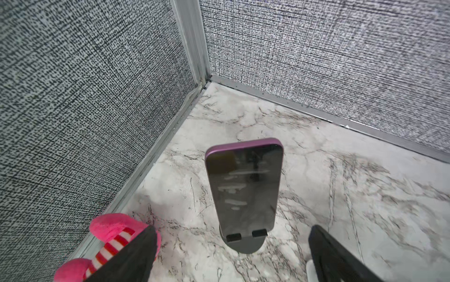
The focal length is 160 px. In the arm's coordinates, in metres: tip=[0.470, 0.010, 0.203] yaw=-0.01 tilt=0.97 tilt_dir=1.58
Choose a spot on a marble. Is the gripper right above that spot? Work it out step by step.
Marble: pixel (358, 186)
Spot straight below the gripper: (232, 236)
Error right in the image ≈ 0.236 m
Error up in the image ≈ 0.076 m
Image right, in the arm's axes = (cos(yaw), sin(yaw)) = (cos(-0.01), sin(-0.01)) = (1.000, -0.010)
Image up, in the arm's axes = (-sin(yaw), cos(yaw)) = (0.010, 1.000)
Move = error right × image right + error up × image up = 0.236 × (1.000, -0.010) + 0.076 × (0.010, 1.000) = (0.237, 0.074) m
Goal = tip + move = (0.470, 0.010) + (0.237, 0.074) = (0.707, 0.084) m
Distance to move = √(0.237² + 0.074²) = 0.248 m
Lined up (within 0.02 m)? 0.248 ≥ 0.02, so no
